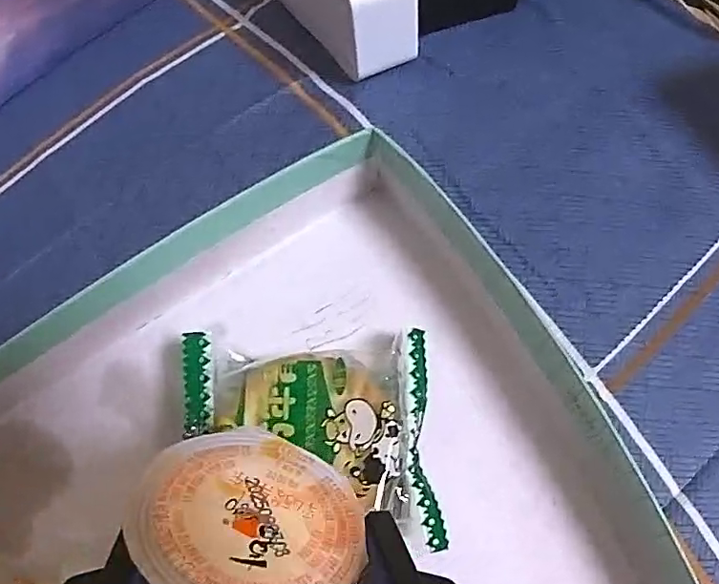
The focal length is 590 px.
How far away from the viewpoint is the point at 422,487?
6.15 inches

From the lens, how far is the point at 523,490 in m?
0.16

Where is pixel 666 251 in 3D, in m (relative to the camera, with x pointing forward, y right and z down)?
(0.192, 0.112, -0.018)

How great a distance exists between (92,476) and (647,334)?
194mm

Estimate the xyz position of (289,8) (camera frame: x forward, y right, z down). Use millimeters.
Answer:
(262, -28, -139)

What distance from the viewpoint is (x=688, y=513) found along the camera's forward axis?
0.15m

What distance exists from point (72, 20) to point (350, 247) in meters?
0.21

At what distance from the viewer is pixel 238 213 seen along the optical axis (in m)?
0.18

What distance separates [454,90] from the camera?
0.23 metres

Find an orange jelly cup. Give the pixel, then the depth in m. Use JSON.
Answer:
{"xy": [243, 528], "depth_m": 0.095}

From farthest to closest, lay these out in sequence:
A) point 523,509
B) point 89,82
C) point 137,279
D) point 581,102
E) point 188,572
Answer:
point 89,82 → point 581,102 → point 137,279 → point 523,509 → point 188,572

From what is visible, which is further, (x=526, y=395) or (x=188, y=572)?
(x=526, y=395)

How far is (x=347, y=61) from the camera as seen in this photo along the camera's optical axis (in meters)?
0.23

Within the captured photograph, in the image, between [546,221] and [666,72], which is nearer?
[546,221]

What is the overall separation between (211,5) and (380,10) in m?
0.12

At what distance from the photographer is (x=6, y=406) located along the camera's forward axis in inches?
7.32

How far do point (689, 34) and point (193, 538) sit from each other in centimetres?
30.0

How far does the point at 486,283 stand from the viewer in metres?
0.17
